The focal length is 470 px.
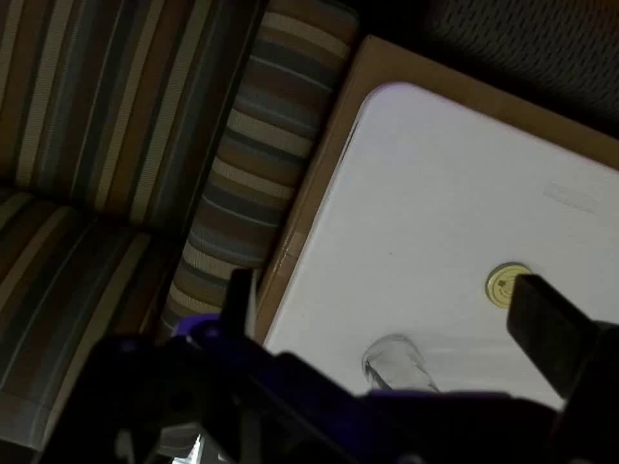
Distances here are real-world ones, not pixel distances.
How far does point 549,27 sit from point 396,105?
0.764 ft

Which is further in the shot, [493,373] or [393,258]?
[493,373]

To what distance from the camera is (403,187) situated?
2.054 feet

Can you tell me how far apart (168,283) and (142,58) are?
385 mm

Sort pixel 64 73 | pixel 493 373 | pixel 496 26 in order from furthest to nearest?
pixel 64 73 > pixel 493 373 > pixel 496 26

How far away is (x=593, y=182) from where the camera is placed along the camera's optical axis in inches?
25.05

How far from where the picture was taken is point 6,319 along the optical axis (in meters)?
0.66

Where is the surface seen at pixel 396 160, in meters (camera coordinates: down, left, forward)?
(-0.093, -0.112, 0.616)

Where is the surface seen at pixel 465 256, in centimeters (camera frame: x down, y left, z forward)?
(3.4, -21.6, 65.8)

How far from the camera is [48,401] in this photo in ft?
2.10

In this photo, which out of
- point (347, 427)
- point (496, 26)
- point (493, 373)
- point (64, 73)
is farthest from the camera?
point (64, 73)

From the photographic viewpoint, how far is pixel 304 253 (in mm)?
652

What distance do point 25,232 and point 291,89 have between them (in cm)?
48.0

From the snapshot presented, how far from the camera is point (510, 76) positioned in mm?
645

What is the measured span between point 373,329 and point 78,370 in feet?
1.38

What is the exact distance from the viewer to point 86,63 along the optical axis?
797 millimetres

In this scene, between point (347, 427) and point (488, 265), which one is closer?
point (347, 427)

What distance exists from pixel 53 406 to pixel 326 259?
42.6 cm

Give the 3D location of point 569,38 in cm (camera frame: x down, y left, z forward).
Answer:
(-25.5, -34.3, 63.3)

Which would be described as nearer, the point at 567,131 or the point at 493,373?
the point at 567,131

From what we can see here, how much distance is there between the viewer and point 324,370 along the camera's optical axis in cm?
69.9

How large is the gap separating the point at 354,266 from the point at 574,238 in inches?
11.99

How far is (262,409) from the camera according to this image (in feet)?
0.30
